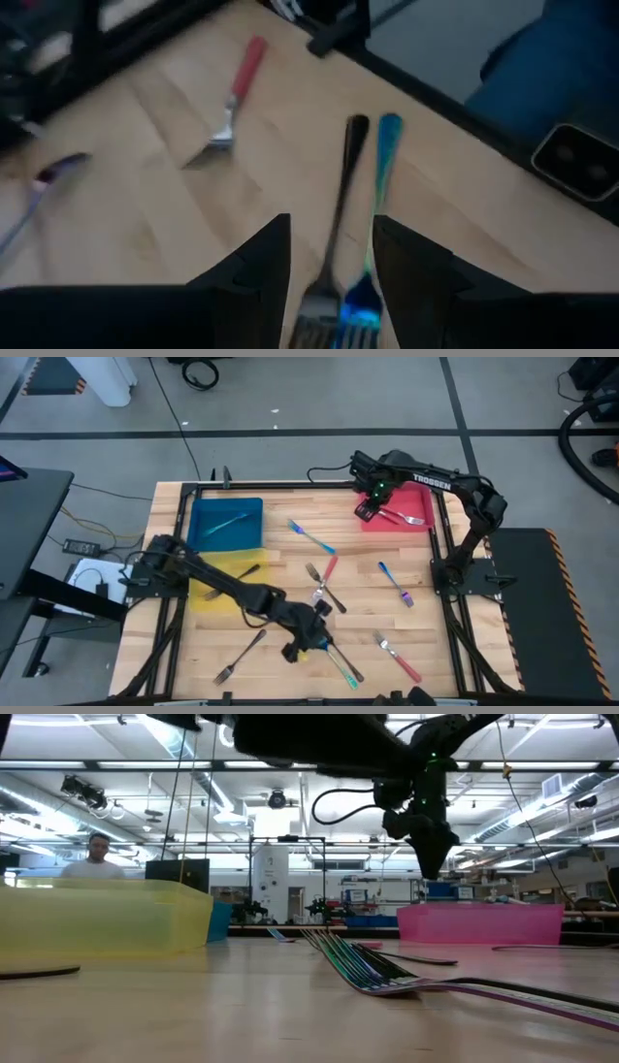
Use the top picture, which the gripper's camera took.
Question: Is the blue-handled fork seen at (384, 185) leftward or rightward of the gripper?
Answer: right

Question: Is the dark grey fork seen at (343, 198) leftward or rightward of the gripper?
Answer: right

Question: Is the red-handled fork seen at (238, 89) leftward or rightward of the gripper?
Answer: left

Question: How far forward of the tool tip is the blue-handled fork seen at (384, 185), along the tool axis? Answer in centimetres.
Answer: 12.2 centimetres

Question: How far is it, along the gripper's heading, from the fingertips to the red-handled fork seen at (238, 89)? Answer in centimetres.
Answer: 22.7 centimetres

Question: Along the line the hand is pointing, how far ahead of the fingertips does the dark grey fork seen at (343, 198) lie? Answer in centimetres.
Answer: 12.0 centimetres

